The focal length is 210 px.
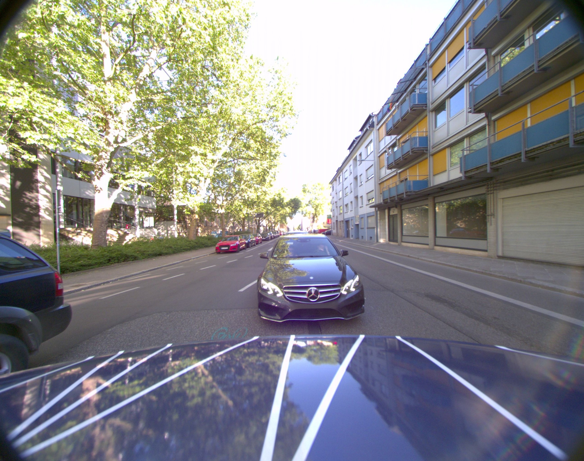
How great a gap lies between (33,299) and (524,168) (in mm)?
12403

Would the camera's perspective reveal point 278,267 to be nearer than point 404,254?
Yes

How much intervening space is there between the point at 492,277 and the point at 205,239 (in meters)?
22.1

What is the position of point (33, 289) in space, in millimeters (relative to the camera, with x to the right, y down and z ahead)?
(-2853, 621, 2255)

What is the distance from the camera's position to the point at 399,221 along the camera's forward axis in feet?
56.1

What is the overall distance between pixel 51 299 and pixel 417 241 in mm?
16996

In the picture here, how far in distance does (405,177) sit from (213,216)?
45.5m

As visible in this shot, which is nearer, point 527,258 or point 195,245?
point 527,258

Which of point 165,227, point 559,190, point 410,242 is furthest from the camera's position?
point 165,227

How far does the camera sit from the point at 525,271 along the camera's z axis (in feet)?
23.2

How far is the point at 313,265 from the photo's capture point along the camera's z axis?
14.3 feet

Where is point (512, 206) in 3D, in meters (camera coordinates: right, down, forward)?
(8.84, -1.07, 8.26)

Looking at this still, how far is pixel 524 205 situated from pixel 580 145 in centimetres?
322

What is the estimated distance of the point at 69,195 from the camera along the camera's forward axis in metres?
19.7

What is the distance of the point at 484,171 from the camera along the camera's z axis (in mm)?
7856

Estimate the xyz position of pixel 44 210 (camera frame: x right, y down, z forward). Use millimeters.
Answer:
(-16609, -1462, 13686)

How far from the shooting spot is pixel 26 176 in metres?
12.8

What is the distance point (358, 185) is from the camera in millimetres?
27586

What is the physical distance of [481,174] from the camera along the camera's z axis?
796cm

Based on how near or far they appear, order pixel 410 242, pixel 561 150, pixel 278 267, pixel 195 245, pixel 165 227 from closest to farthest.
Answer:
pixel 278 267, pixel 561 150, pixel 410 242, pixel 195 245, pixel 165 227

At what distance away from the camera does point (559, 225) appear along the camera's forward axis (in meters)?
6.78

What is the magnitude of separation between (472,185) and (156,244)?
1935cm

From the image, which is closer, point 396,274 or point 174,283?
point 174,283
